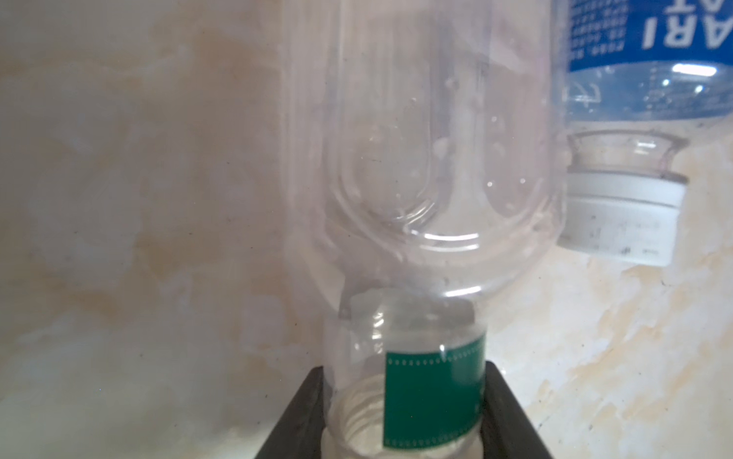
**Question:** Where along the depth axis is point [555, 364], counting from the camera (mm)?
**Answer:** The depth is 134 mm.

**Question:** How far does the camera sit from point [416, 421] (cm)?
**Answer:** 7.1 cm or so.

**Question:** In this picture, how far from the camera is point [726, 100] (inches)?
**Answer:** I'd say 2.8 in.

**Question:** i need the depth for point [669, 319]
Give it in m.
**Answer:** I'd estimate 0.146 m.

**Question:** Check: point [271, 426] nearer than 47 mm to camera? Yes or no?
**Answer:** no

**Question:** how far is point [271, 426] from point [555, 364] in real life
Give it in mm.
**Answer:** Looks like 110 mm.

